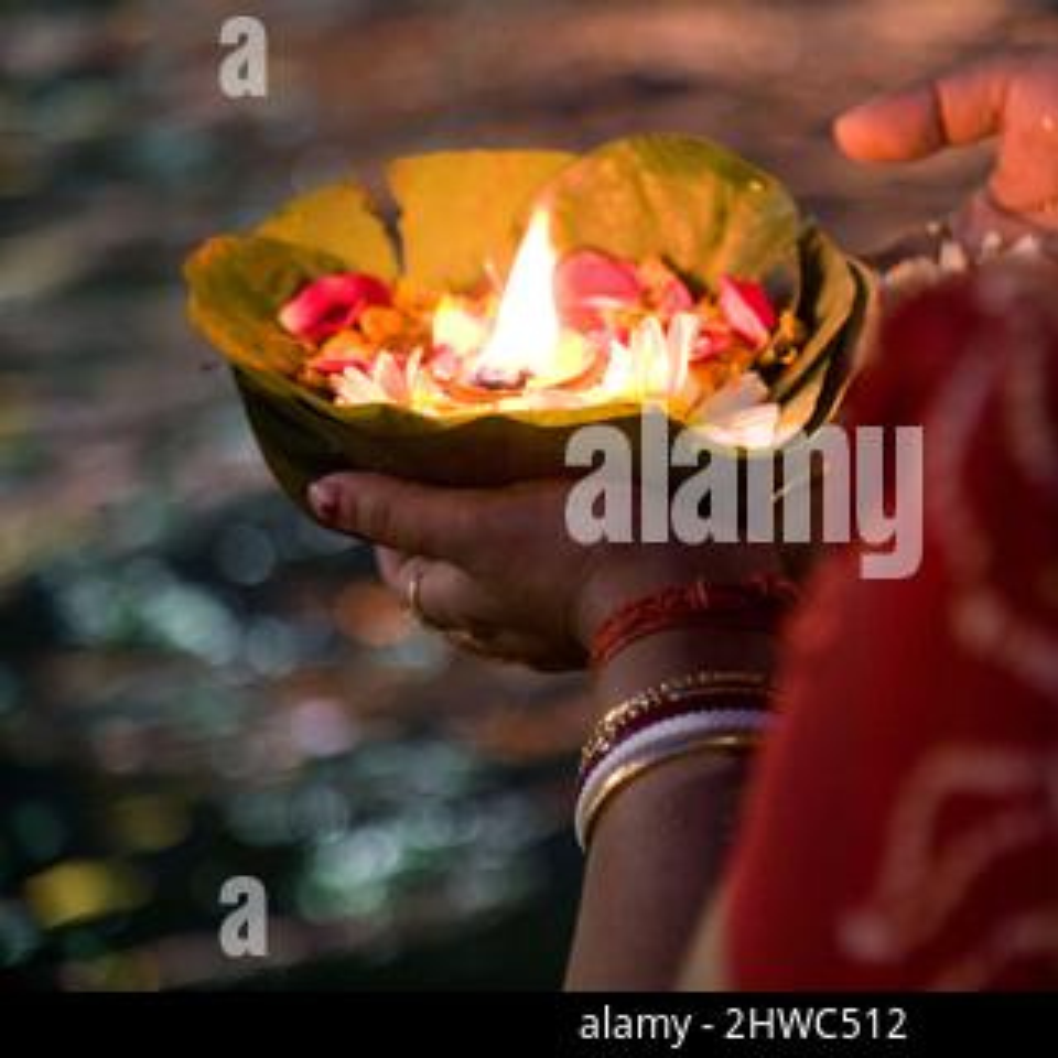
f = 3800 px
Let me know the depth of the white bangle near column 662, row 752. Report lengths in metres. 1.078 metres
